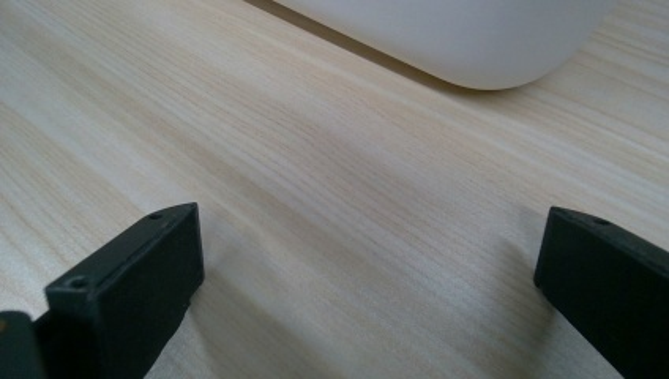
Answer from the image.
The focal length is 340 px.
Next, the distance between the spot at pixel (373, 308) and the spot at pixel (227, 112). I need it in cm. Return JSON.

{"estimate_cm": 8.3}

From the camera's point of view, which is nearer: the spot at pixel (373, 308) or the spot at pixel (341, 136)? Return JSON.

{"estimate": "spot at pixel (373, 308)"}

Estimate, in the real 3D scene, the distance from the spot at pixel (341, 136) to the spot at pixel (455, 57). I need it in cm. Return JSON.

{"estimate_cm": 4.5}

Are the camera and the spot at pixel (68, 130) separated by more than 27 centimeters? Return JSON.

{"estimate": false}

